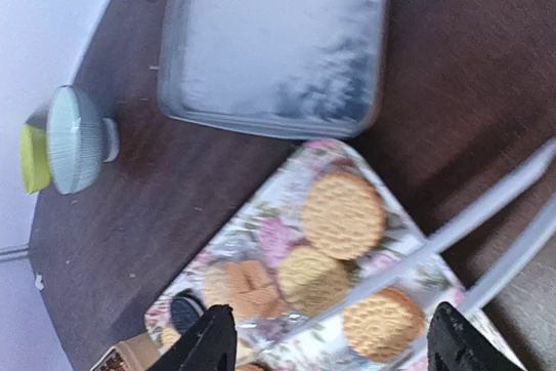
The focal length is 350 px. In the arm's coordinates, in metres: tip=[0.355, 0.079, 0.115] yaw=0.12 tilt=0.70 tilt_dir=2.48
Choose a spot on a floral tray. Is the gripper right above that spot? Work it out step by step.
Floral tray: at (315, 357)
Spot straight below the gripper: (418, 249)
Gap right in the image: about -0.068 m
Gap up in the image: about -0.087 m
Image right, in the arm's axes = (cos(yaw), sin(yaw)) = (cos(0.12), sin(0.12)) = (0.993, 0.120)
Image up, in the arm's axes = (-sin(yaw), cos(yaw)) = (-0.120, 0.993)
Move = gap right * image right + gap up * image up = -0.068 * (0.993, 0.120) + (-0.087) * (-0.120, 0.993) = (-0.057, -0.095) m
Goal = tip + move = (0.355, 0.079) + (-0.057, -0.095) = (0.298, -0.016) m
Distance to move = sqrt((-0.057)^2 + (-0.095)^2) = 0.111 m
Lined up (within 0.02 m)? 0.111 >= 0.02, so no
